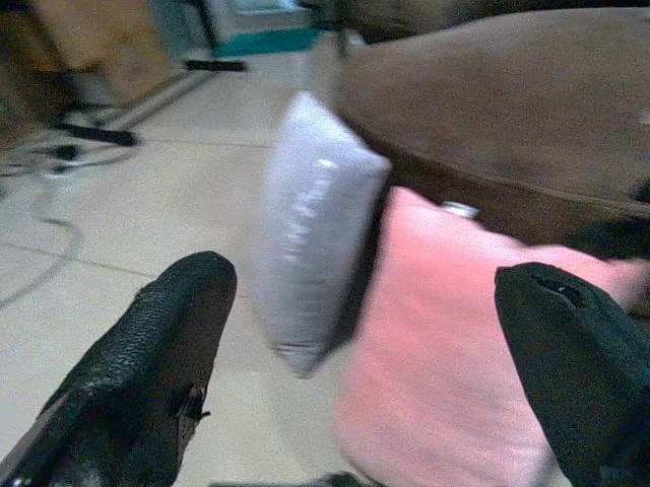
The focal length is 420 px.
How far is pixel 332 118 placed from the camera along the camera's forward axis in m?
0.581

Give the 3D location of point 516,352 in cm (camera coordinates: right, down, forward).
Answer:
(4.2, 2.5, 9.3)

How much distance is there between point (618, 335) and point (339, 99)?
606mm

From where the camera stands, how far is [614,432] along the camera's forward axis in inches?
2.52

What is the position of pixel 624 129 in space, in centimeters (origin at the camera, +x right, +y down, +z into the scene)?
(28.1, -10.9, 39.7)

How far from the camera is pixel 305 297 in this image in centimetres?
60.9

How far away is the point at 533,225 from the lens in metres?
0.447

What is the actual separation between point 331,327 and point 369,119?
0.329 metres

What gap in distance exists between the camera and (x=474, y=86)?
1.602ft

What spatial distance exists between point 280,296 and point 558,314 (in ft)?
1.837

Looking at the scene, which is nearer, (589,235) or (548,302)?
(548,302)

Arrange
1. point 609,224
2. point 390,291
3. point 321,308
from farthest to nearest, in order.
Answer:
point 321,308, point 390,291, point 609,224

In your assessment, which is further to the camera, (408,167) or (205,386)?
(408,167)

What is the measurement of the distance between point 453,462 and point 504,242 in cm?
24.6

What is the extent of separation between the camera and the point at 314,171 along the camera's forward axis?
0.527 meters

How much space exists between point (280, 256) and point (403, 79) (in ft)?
0.956

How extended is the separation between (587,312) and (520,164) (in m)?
0.396

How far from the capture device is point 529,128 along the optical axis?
1.411ft

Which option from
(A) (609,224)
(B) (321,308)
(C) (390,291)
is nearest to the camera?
(A) (609,224)

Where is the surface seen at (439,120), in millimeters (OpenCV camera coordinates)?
(126, -143, 483)

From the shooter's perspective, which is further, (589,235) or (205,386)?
(589,235)

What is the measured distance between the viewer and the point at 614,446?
0.211ft

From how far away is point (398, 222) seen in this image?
20.09 inches
